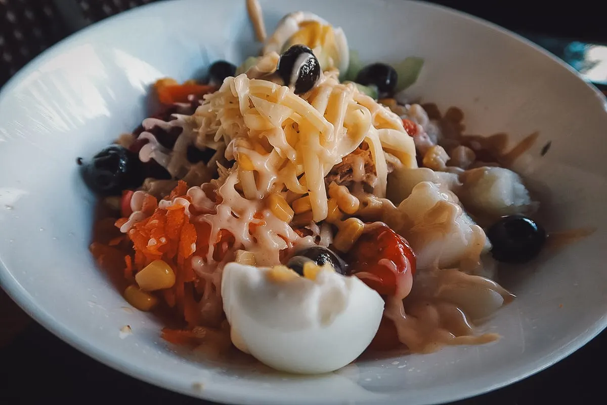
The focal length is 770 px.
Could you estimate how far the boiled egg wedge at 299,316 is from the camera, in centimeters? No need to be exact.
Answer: The camera is 22 cm from the boiled egg wedge at 299,316.
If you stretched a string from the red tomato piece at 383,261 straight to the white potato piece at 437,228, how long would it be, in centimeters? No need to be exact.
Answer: About 3 cm, straight-line.
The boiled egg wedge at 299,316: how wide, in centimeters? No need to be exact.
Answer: 4 cm wide.
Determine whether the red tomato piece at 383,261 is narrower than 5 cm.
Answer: Yep.
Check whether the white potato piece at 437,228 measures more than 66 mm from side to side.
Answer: Nope.
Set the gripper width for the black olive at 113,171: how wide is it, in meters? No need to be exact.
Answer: Around 0.02 m, I'd say.
